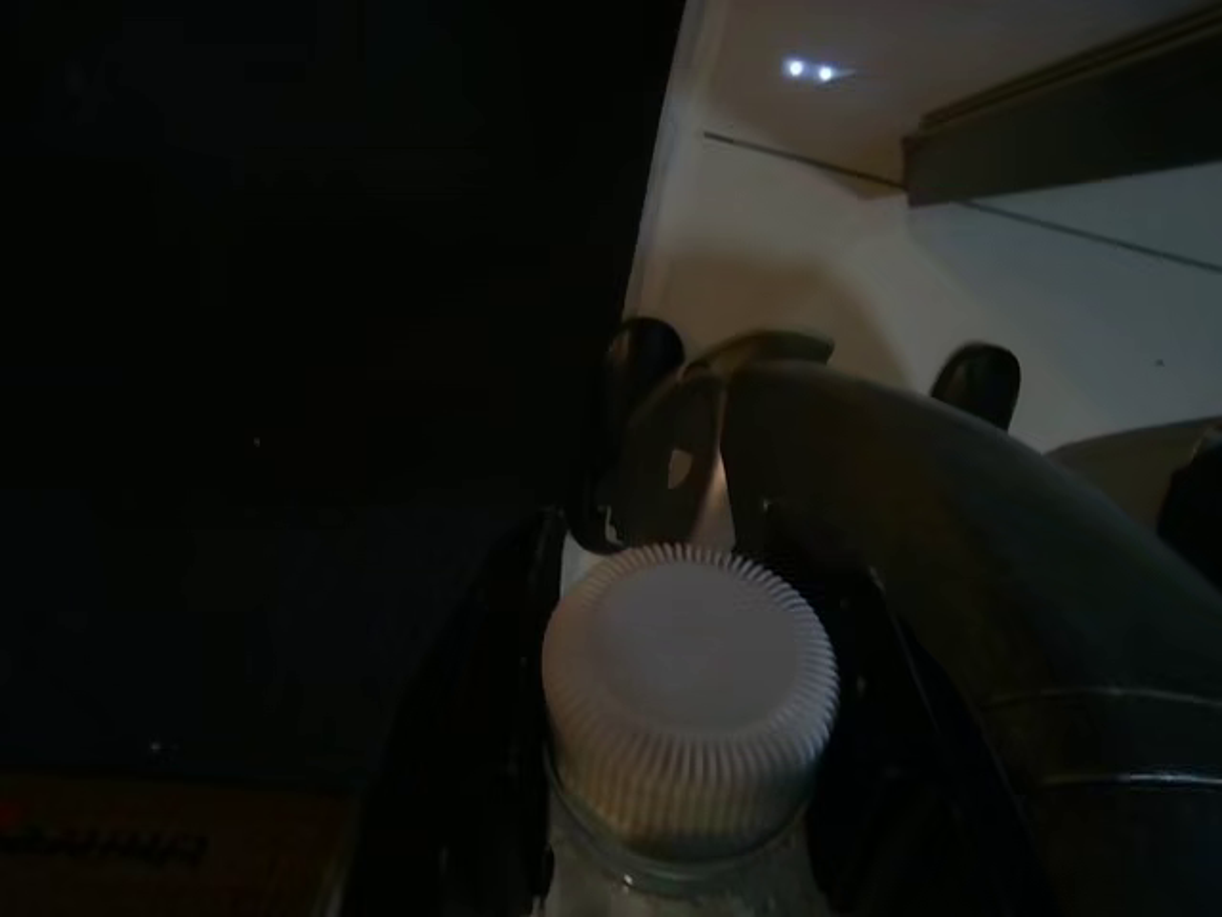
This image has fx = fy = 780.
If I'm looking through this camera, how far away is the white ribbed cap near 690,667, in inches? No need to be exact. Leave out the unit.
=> 3
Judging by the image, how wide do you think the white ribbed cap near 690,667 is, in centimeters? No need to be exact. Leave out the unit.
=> 3
